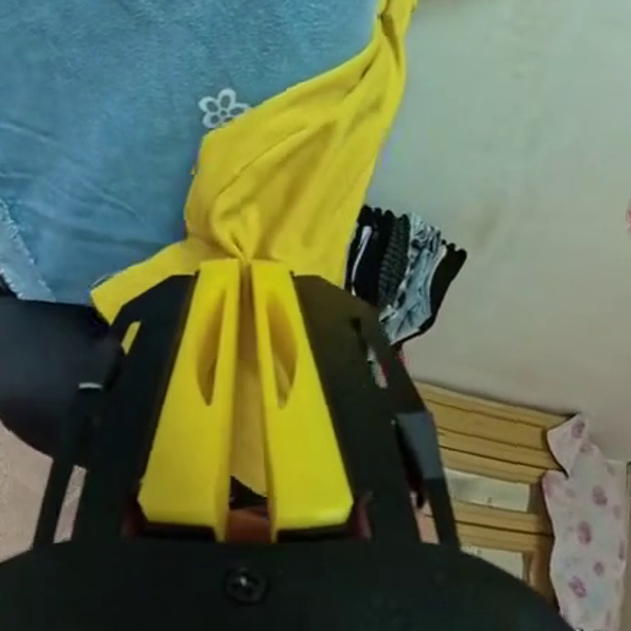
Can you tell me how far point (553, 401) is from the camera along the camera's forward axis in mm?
2387

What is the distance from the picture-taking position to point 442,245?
142.7 cm

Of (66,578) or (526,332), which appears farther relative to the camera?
(526,332)

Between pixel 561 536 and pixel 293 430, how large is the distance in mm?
2648

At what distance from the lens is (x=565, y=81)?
99.1cm

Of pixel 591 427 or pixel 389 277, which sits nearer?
pixel 389 277

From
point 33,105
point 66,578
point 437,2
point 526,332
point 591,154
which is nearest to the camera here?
point 66,578

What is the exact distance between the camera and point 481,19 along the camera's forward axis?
91.4 cm

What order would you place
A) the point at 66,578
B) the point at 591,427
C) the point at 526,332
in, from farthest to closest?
1. the point at 591,427
2. the point at 526,332
3. the point at 66,578

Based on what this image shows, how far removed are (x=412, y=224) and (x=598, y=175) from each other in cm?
71.1

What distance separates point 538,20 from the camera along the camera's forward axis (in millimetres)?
873

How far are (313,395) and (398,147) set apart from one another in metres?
1.39

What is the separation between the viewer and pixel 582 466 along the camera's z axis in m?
2.21

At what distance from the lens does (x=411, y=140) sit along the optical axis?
1287 millimetres

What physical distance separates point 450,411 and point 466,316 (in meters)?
0.69

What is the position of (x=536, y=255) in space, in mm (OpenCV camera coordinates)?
(918, -224, 1547)

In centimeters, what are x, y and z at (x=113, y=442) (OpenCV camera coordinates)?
(-3.7, 2.5, 6.7)

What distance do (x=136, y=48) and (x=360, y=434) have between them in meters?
0.20

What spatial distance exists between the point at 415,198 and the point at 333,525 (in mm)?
1531

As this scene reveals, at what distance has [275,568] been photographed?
0.05 meters

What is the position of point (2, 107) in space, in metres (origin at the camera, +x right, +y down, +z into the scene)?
(-0.210, -0.141, 0.196)

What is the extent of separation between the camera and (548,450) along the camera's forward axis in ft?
7.44

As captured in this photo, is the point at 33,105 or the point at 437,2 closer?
the point at 33,105
